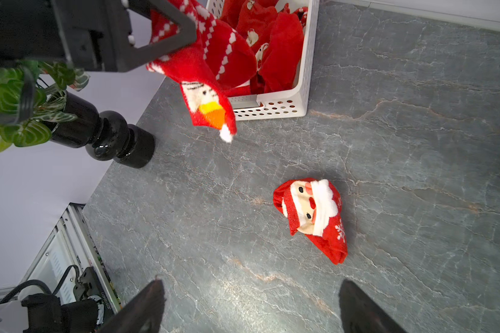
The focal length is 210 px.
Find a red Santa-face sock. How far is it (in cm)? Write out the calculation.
Location: (307, 200)
Opposite edges: (292, 234), (341, 206)
Size in pixels = sqrt((341 - 292)^2 + (234 - 206)^2) = 56 px
Physical size: about 7.5 cm
Distance = focal length * physical size / size in pixels = 210 * 7.5 / 56 = 28.1 cm
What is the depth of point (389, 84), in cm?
30.6
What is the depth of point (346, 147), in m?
0.31
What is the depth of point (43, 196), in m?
0.55
